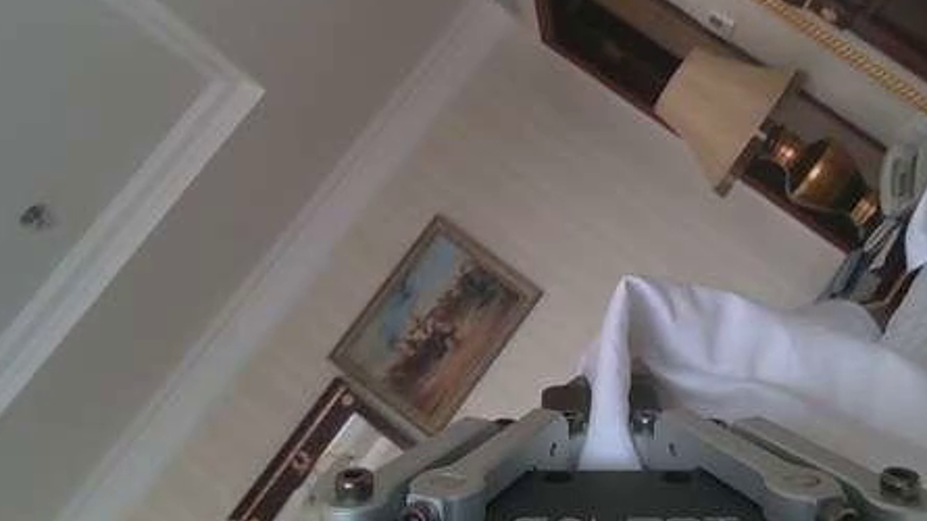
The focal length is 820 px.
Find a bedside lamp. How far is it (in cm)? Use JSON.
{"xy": [717, 101], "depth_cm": 233.0}
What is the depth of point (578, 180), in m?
3.737
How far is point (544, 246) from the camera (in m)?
3.688
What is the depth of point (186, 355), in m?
3.584
